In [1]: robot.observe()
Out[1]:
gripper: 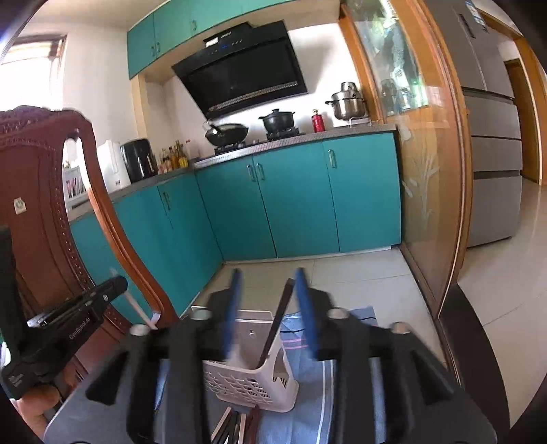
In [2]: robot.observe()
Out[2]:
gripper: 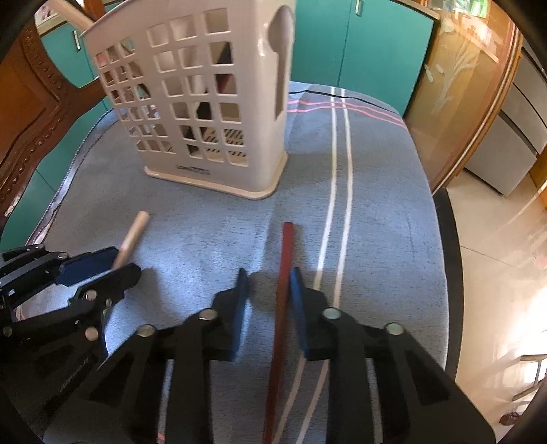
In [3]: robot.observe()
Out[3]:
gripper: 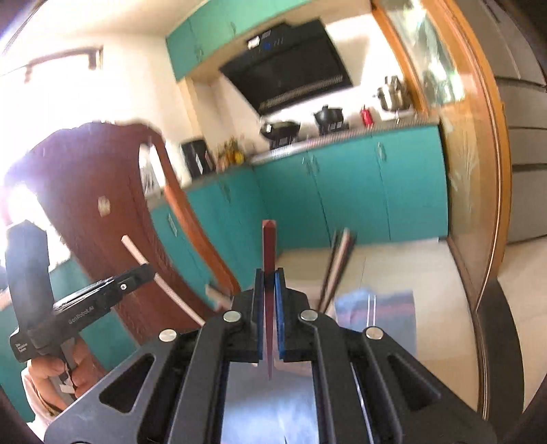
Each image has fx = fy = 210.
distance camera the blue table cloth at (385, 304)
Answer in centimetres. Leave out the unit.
38
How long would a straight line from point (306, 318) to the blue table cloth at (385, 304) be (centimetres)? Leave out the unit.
41
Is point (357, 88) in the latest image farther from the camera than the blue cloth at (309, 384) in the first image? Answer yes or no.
yes
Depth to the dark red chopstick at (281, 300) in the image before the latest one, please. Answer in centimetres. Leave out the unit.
12
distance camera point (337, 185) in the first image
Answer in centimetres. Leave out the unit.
115
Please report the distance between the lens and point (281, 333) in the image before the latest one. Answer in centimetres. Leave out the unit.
11
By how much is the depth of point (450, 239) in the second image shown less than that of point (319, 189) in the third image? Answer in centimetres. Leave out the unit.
69
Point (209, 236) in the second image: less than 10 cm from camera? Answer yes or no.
no
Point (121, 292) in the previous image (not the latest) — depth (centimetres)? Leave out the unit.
10
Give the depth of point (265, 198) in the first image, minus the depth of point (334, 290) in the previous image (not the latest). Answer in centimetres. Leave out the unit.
117
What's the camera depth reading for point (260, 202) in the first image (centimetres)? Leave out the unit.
131
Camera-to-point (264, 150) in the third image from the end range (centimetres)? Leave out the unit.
118
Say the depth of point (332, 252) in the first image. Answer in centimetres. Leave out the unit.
133
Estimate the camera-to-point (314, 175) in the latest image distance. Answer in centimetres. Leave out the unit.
129
